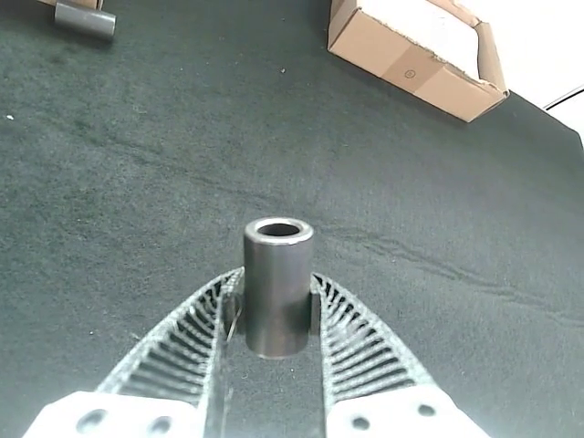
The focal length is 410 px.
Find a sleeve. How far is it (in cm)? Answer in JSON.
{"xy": [278, 275], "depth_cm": 11.5}
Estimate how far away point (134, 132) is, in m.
0.262
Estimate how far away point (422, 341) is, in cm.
30.5
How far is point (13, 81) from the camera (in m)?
0.238
